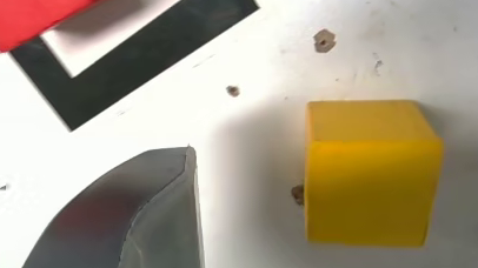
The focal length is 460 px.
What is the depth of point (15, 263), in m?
0.26
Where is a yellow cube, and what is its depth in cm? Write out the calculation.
Pixel: (373, 152)
Edge pixels: (305, 171), (438, 174)
Size in pixels = √((438 − 305)² + (174 − 171)²) = 133 px
Actual size ≈ 3.8 cm
Depth = focal length × actual size / size in pixels = 460 × 3.8 / 133 = 13.1 cm
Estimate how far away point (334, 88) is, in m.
0.18
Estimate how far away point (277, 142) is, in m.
0.19
